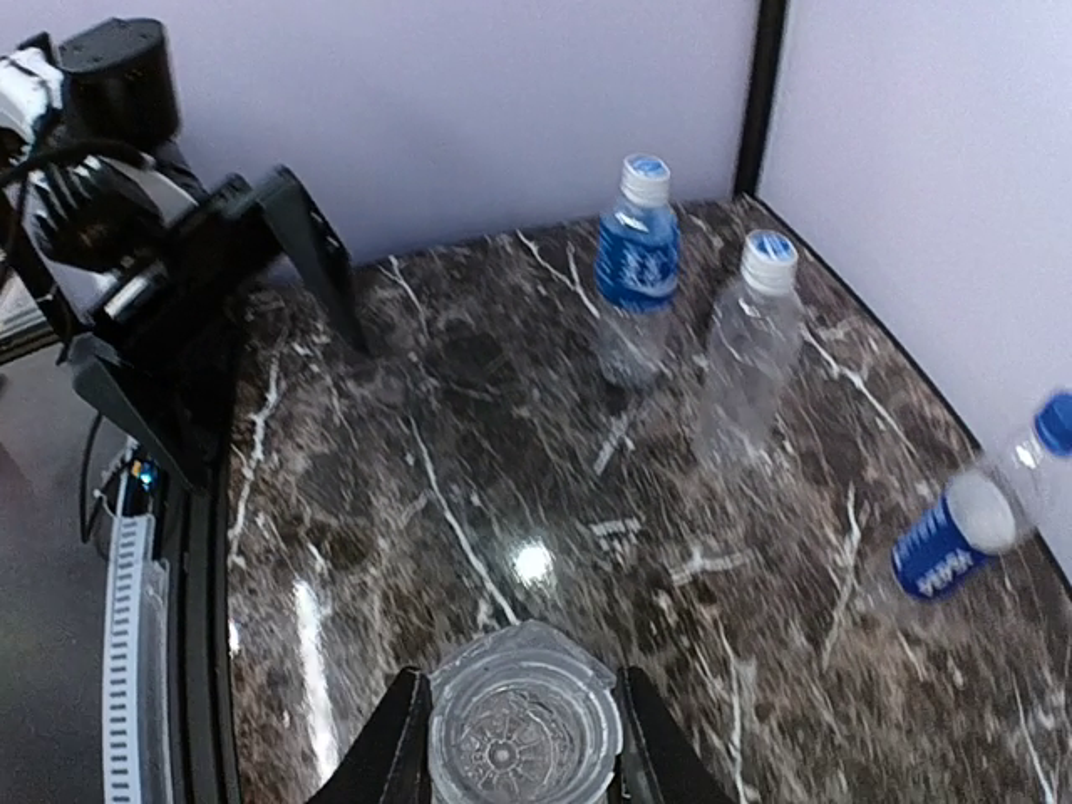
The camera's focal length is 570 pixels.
the bottle at [639, 226] width, estimated: 6.5 cm
the label at [935, 556] vs the bottle at [639, 226] closest: the label
